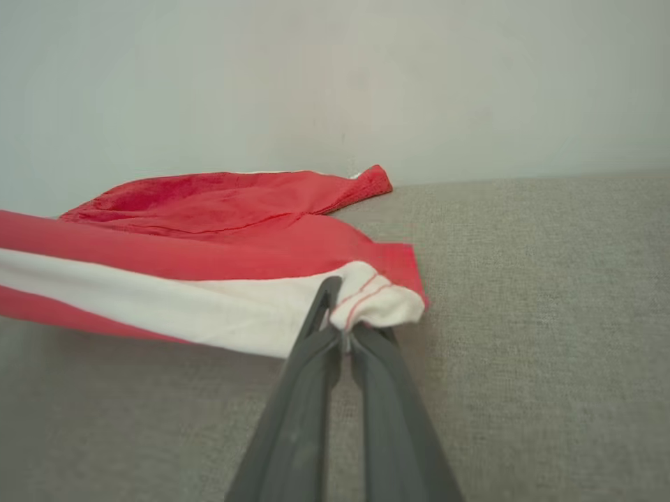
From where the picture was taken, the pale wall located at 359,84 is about 0.43 meters away.
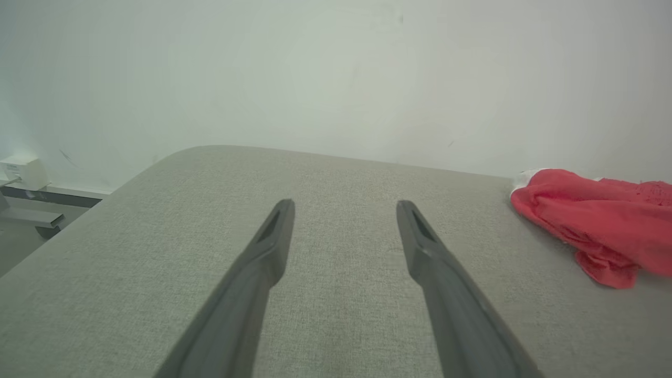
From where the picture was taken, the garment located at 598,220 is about 0.26 meters away.
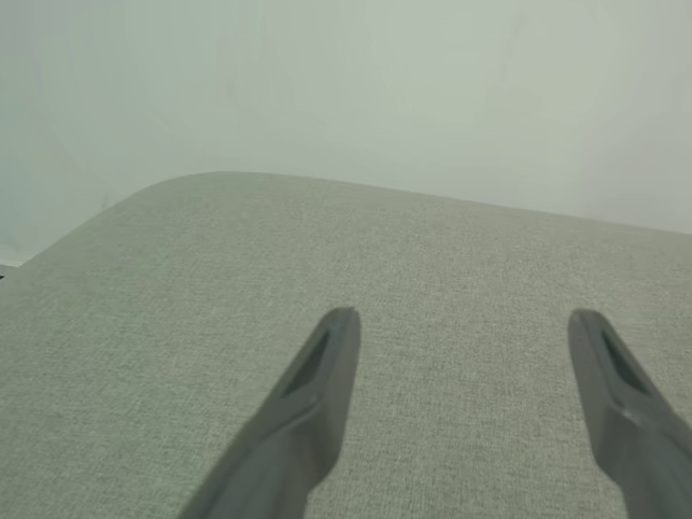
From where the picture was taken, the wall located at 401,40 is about 0.59 meters away.
